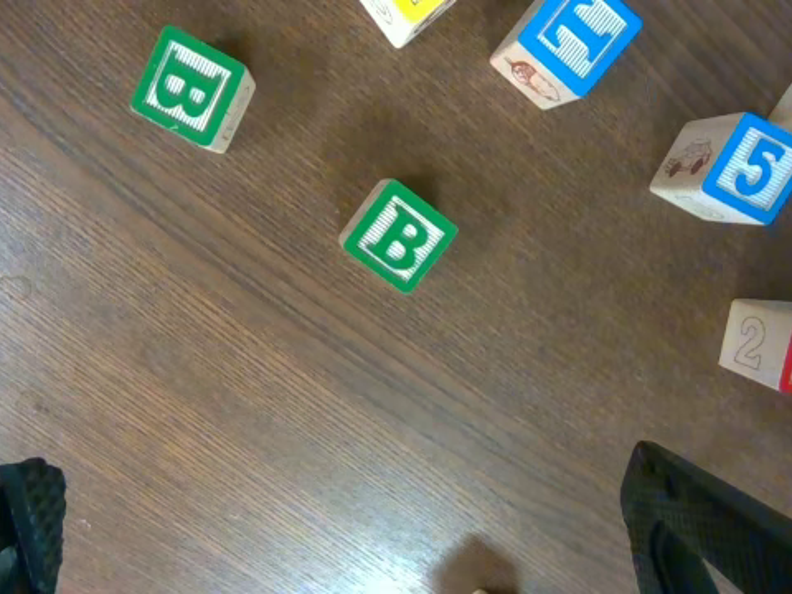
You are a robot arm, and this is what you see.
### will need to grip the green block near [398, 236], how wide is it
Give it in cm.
The green block near [398, 236]: about 3.2cm.

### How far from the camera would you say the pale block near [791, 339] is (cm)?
About 19.8cm from the camera.

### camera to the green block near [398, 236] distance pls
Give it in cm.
18.8cm from the camera.

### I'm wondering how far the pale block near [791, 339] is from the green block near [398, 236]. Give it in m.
The distance is about 0.153m.

